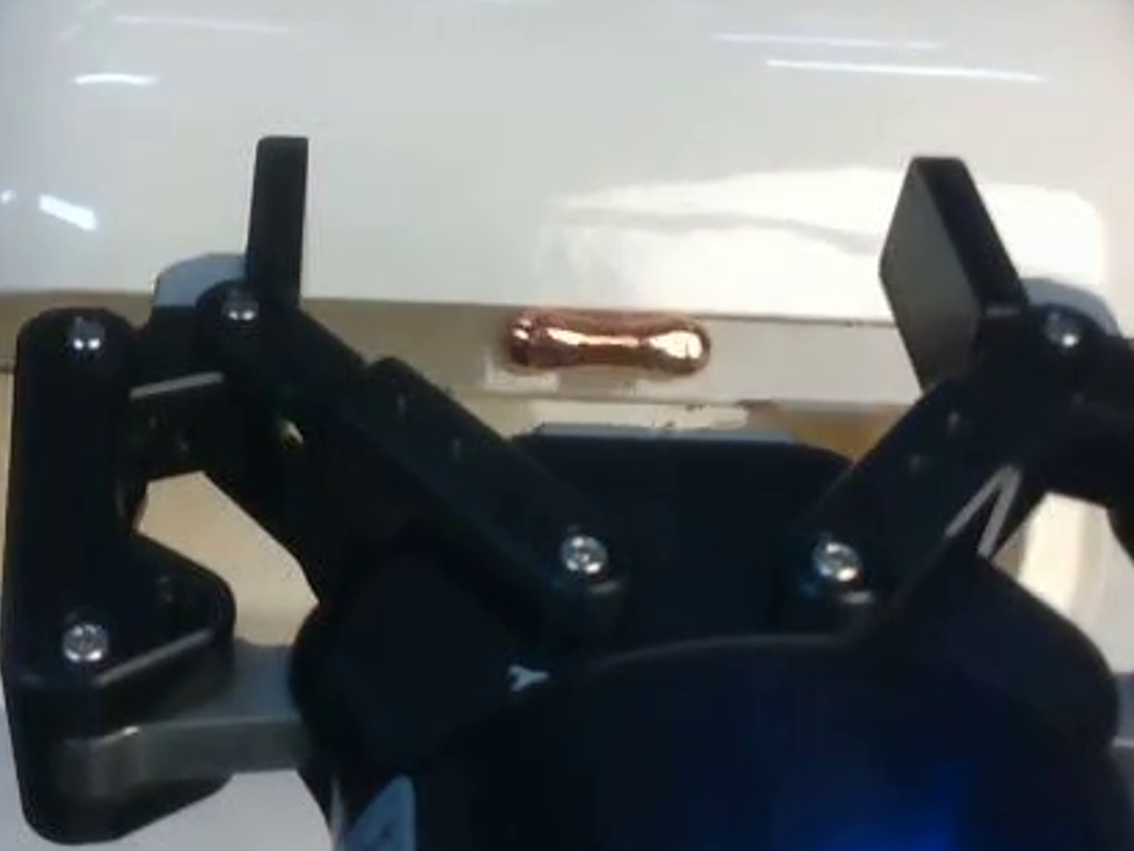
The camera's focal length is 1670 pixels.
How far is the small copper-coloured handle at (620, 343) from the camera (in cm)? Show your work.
True size ≈ 4.3 cm
Opposite edges: (507, 340), (708, 347)
Size in the image = √((708 - 507)² + (347 - 340)²) = 201 px
Distance from the camera = focal length × true size / size in the image = 1670 × 4.3 / 201 = 35.7 cm
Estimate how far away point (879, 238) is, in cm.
37.0
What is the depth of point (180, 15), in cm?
37.8
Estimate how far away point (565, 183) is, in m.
0.366
